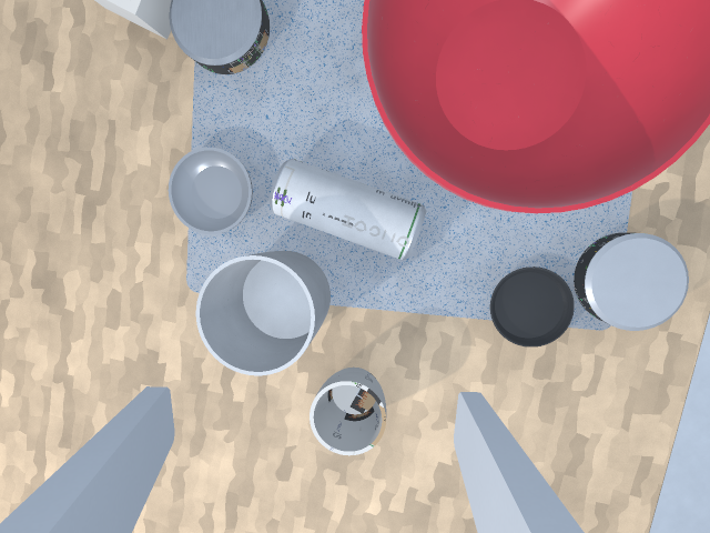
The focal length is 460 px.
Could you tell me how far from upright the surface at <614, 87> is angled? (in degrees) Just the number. 46
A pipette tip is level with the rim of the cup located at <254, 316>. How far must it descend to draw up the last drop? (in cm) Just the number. 9.5
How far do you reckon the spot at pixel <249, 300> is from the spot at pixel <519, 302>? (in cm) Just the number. 26.3
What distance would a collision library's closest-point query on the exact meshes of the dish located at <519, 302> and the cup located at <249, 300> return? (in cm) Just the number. 15.1
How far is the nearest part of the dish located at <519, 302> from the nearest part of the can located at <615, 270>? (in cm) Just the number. 0.6
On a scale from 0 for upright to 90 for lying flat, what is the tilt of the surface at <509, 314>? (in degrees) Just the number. 90
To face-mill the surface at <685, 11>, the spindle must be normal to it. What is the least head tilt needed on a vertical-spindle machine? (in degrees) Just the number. 69
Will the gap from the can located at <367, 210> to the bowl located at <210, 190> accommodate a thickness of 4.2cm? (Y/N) N
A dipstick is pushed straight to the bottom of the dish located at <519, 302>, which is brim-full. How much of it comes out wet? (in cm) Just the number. 1.0
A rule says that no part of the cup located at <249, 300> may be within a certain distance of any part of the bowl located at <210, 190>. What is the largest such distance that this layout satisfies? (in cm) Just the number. 3.5
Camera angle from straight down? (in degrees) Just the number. 8
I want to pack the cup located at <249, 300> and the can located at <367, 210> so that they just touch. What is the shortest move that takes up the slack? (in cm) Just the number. 2.9
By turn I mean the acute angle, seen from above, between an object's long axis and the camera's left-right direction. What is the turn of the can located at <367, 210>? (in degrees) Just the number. 20
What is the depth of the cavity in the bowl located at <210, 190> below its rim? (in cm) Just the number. 1.7
